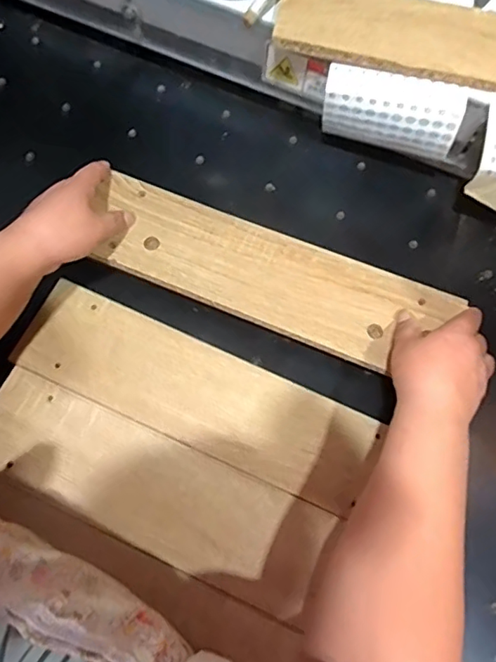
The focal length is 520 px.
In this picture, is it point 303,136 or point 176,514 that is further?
point 303,136

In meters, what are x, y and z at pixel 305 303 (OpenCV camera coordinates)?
(0.054, -0.025, 0.484)

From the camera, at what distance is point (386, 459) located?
1.246 ft

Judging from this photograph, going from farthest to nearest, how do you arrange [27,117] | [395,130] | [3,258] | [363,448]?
[27,117], [395,130], [363,448], [3,258]

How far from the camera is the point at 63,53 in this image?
61.3cm

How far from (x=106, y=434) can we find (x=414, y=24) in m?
0.471

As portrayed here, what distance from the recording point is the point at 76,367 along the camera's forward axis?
0.471 m

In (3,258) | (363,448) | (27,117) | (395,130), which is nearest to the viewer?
(3,258)

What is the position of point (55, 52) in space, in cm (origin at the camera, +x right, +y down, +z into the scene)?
(-22.6, -32.6, 61.4)

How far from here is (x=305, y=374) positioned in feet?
1.656

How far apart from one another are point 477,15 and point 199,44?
10.82 inches

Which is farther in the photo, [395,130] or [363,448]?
[395,130]

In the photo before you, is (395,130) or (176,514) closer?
(176,514)

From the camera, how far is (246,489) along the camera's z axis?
44.6 centimetres

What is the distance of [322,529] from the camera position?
436 millimetres

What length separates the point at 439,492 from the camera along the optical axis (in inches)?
14.02

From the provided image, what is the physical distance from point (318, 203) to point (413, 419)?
27.8 centimetres

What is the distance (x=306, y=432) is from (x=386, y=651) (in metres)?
0.184

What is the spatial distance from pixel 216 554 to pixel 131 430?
0.126 metres

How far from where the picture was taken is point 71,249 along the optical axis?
1.433 ft

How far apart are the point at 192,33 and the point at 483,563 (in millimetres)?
584

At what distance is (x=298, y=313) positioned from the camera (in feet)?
1.581

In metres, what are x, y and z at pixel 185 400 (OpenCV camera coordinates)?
(-0.055, 0.062, 0.466)
